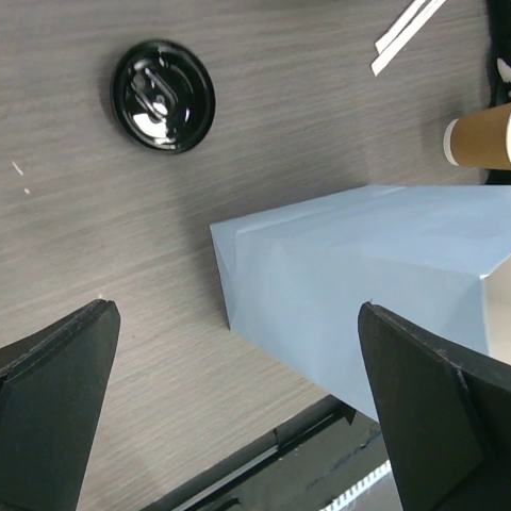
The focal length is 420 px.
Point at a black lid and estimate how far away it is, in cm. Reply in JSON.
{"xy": [162, 85], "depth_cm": 34.9}
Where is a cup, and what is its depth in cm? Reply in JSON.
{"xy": [505, 137], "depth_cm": 46.6}
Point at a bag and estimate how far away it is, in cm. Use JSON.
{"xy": [419, 250], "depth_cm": 21.0}
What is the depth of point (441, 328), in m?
0.20
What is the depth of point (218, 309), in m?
0.42
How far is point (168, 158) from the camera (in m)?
0.37
